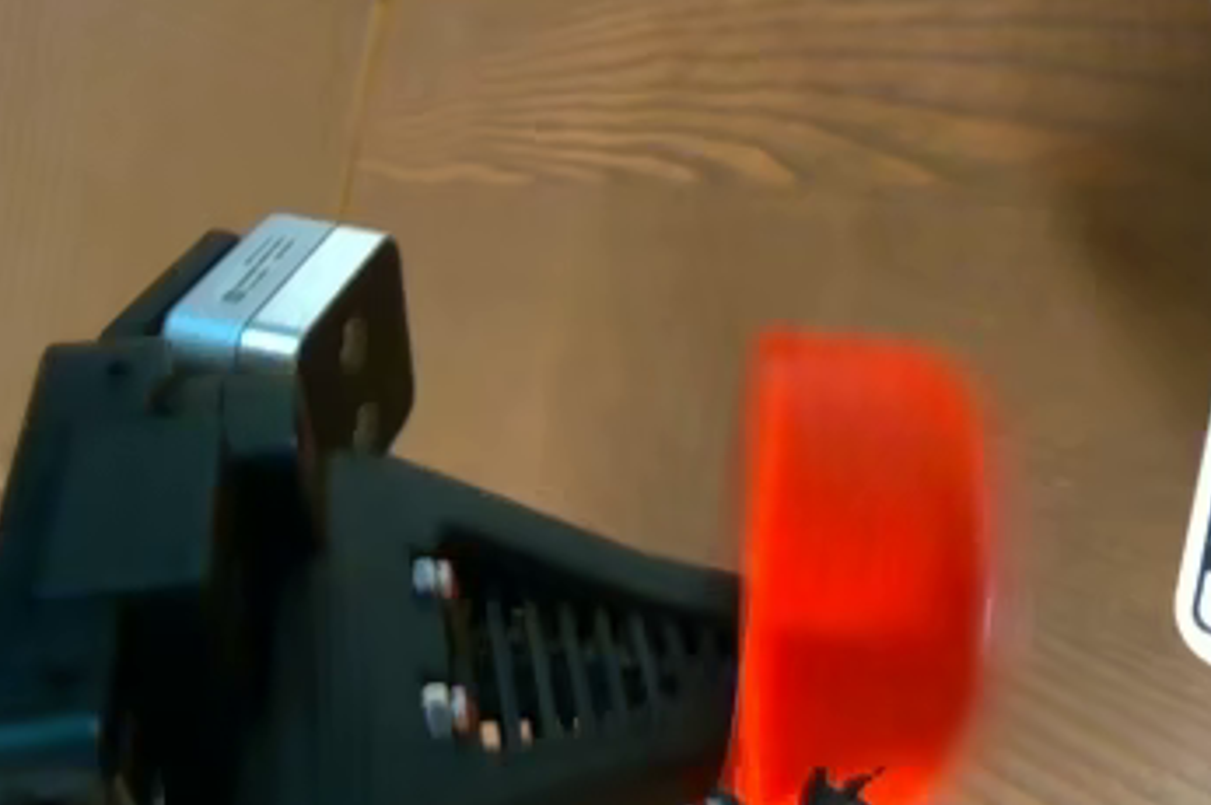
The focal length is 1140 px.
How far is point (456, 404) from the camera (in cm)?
61.9
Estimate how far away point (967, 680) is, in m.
0.11
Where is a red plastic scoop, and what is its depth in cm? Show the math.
Location: (866, 449)
Edges: (747, 579), (988, 589)
Apparent size = √((988 - 747)² + (589 - 579)²) = 241 px
Actual size ≈ 2.4 cm
Depth = focal length · actual size / apparent size = 1140 · 2.4 / 241 = 11.4 cm
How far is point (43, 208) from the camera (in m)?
0.71
